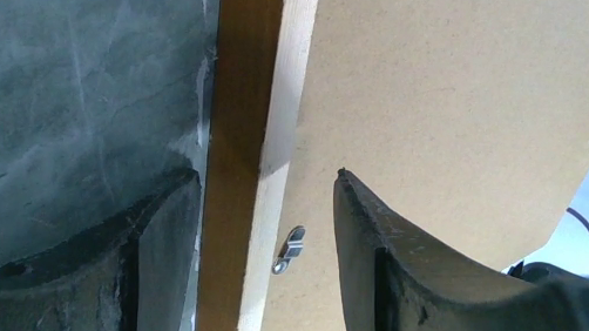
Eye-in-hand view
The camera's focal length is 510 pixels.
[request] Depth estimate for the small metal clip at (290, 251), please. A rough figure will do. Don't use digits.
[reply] One hundred ninety-two millimetres.
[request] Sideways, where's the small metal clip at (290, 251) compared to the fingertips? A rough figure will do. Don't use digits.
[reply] Right by nine millimetres.
